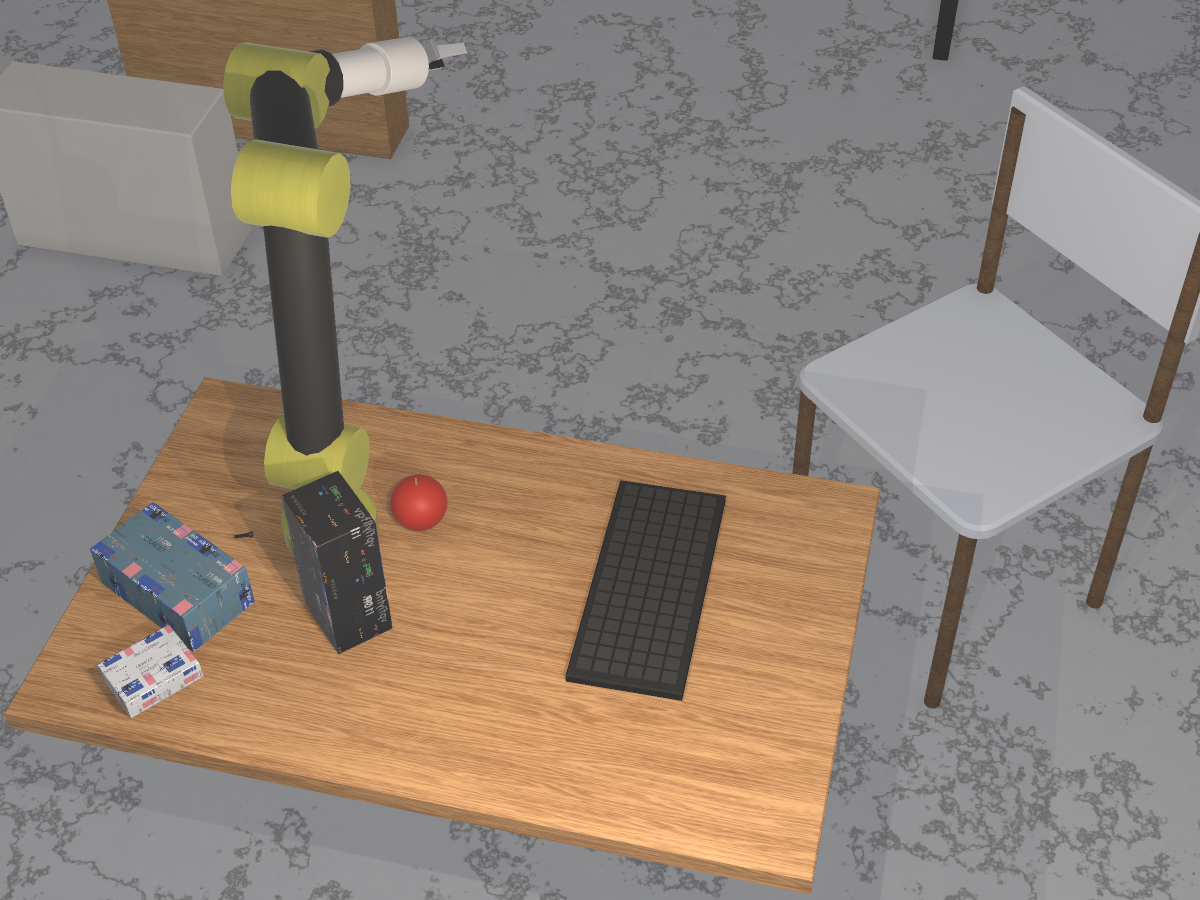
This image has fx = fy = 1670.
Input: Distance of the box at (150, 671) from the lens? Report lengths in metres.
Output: 1.82
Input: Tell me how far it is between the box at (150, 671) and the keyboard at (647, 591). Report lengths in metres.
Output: 0.56
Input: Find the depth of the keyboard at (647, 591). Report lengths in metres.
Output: 1.91
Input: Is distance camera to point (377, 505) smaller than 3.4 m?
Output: yes
